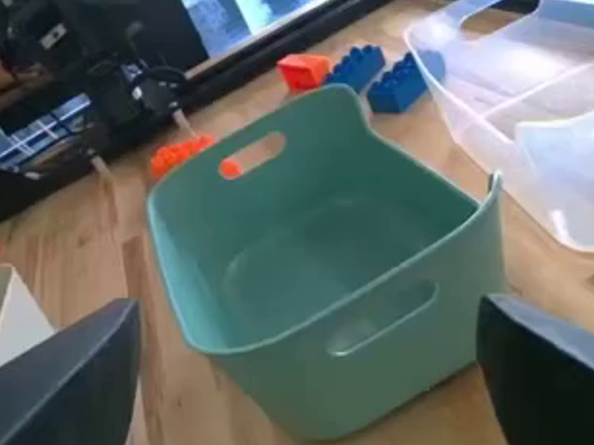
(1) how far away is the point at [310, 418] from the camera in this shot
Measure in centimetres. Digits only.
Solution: 26.6
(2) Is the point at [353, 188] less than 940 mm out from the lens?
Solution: yes
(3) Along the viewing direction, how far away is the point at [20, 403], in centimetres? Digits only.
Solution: 6.7
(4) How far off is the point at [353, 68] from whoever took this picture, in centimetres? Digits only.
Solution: 58.1
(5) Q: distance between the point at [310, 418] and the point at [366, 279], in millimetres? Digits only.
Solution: 114
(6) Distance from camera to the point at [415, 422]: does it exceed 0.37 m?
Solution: no
